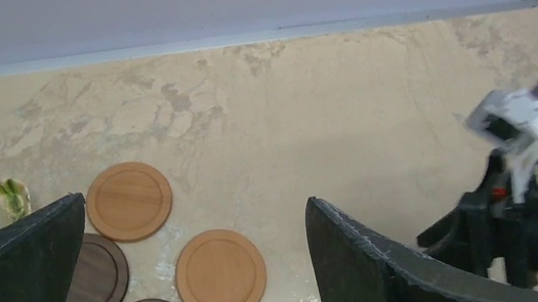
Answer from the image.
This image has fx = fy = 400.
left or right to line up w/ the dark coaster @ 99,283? Left
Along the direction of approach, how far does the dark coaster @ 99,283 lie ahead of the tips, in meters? Approx. 0.072 meters
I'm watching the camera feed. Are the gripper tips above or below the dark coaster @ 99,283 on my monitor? Above
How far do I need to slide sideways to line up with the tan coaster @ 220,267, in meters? 0.013 meters to the right
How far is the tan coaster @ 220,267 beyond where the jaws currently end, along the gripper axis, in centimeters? Approx. 9.0 centimeters
